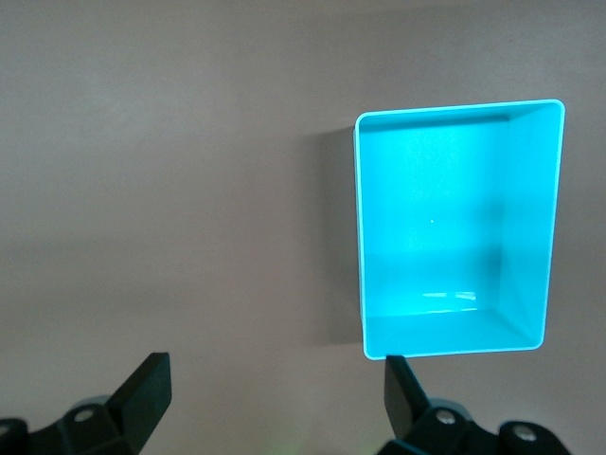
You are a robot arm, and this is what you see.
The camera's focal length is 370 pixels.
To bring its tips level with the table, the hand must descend 38.6 centimetres.
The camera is 53.3 centimetres above the table.
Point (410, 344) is 6.9 centimetres above the table.
